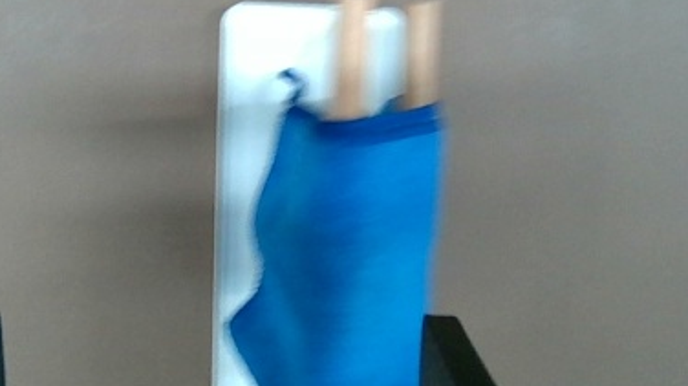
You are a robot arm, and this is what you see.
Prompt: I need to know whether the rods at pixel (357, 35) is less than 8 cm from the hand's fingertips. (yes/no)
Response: No.

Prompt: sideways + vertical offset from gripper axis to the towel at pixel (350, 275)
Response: 4.9 cm right / 2.7 cm down.

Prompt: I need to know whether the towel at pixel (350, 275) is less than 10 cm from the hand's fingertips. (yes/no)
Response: No.

